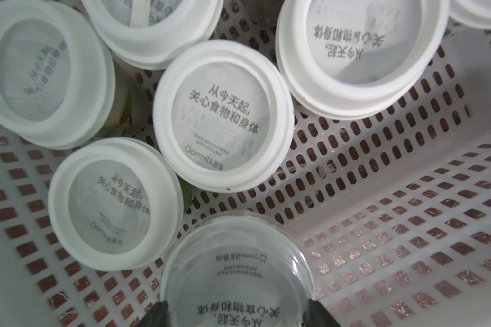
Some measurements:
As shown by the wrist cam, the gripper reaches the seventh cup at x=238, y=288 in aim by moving up.
